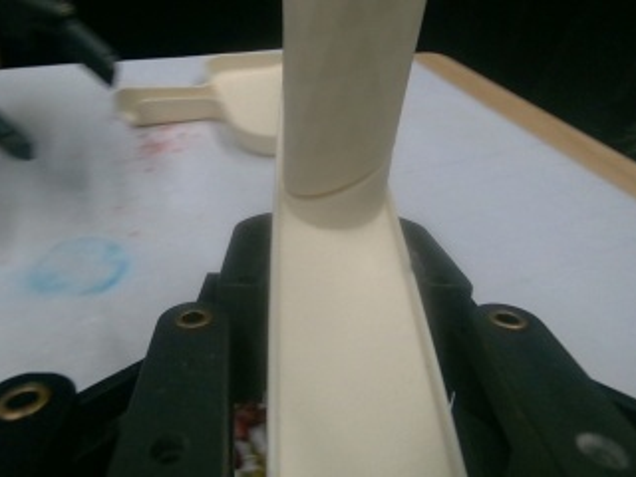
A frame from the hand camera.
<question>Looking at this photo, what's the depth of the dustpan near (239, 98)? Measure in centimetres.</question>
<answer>Approximately 39.9 cm</answer>
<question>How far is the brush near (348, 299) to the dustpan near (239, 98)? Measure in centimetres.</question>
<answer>Approximately 35.5 cm</answer>
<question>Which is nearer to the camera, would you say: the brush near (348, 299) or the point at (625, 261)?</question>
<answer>The brush near (348, 299)</answer>
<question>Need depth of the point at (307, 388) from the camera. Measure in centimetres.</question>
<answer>Approximately 7.1 cm</answer>
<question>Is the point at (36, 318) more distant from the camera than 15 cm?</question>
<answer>Yes</answer>
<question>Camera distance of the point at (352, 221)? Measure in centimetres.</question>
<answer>Approximately 9.5 cm</answer>
